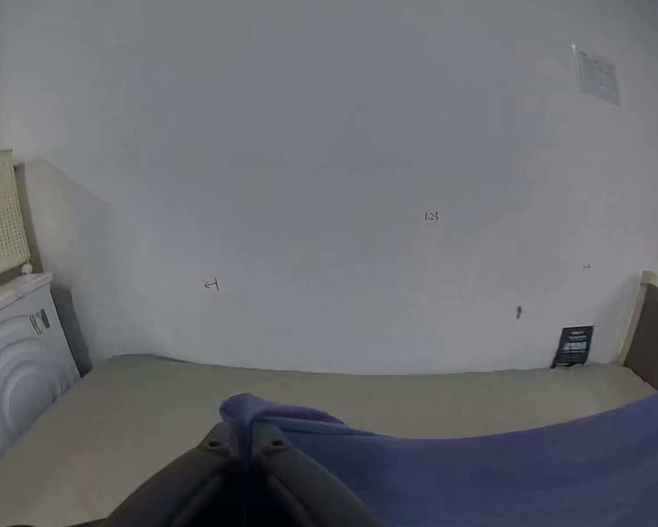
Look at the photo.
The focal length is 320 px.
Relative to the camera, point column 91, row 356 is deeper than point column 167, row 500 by 966 mm.
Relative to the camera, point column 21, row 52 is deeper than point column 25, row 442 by 188 mm.
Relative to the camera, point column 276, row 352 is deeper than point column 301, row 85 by 211 mm.
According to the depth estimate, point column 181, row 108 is 771 mm from the camera.
